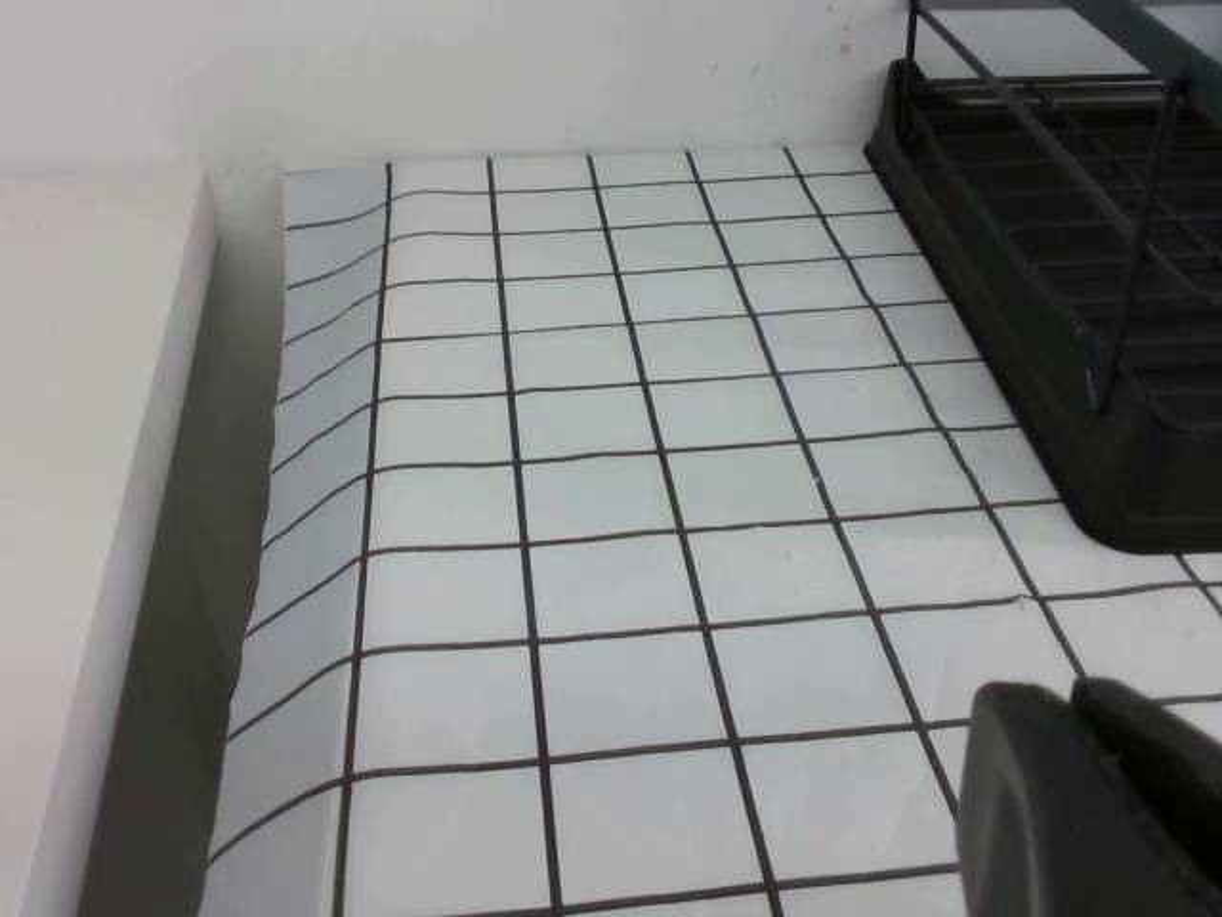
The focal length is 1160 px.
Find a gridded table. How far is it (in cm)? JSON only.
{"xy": [611, 497], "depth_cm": 40.3}
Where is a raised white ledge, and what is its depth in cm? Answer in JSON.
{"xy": [96, 480], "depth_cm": 41.0}
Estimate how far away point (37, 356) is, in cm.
47.1
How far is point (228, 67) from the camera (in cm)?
57.9
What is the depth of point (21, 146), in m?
0.596
